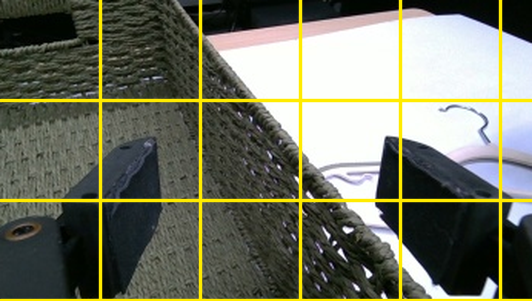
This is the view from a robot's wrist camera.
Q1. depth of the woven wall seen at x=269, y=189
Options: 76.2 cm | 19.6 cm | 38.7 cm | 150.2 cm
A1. 19.6 cm

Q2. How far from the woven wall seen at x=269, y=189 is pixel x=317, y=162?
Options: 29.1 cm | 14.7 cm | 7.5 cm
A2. 14.7 cm

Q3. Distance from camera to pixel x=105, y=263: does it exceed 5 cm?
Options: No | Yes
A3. Yes

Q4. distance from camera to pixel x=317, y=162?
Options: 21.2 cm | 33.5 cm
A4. 33.5 cm

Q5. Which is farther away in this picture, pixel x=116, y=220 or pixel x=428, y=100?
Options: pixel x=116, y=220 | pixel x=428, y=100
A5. pixel x=428, y=100

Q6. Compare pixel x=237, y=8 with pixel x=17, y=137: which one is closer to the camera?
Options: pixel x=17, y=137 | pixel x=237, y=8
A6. pixel x=17, y=137

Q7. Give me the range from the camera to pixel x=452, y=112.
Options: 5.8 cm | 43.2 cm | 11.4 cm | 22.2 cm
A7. 43.2 cm

